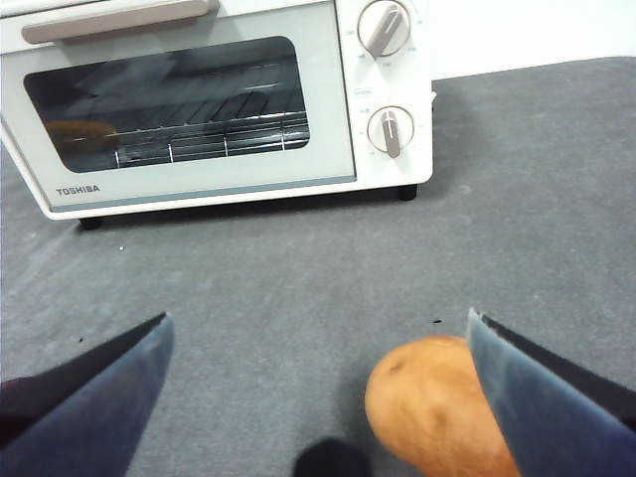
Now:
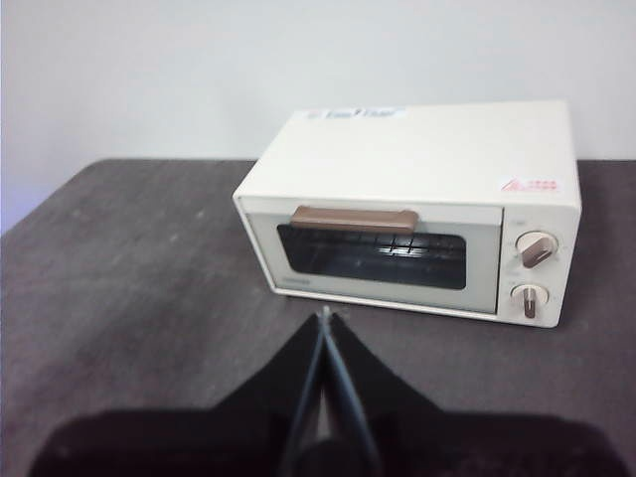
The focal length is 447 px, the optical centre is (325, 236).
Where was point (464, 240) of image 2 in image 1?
[292, 45]
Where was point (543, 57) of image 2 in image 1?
out of view
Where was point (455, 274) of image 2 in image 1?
[293, 120]
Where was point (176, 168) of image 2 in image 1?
out of view
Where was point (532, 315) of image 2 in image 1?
[397, 150]
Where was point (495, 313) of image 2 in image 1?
[354, 177]
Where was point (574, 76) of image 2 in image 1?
out of view
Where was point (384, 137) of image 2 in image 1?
out of view
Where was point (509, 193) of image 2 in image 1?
out of view
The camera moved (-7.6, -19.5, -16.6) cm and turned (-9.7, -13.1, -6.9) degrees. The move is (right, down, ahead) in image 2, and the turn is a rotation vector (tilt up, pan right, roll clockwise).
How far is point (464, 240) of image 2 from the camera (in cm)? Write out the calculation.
In image 1: (292, 45)
Lens distortion: small
Corrected for the turn = (292, 45) rotated by (9.7, 13.1, 6.9) degrees = (428, -53)
Parallax in y = -53 - 240 = -293 px
Pixels from centre = -53 - 236 = -289 px
Depth = (focal length * move down - pixels from centre * move ahead) / parallax = (447 * (-19.5) - (-289) * (-16.6)) / (-293) = (-8716.5 - 4797.4) / (-293) = -13513.9 / (-293) = 46.1 cm
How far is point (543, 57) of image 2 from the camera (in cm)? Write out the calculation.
In image 1: out of view, so can't triangulate
Depth by eye: about 67.0 cm
